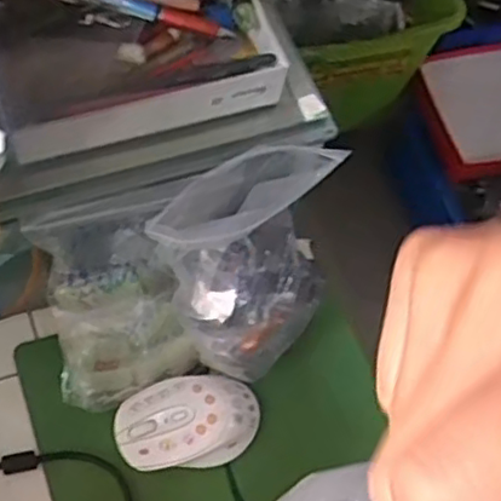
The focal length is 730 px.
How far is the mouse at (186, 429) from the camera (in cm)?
52.2
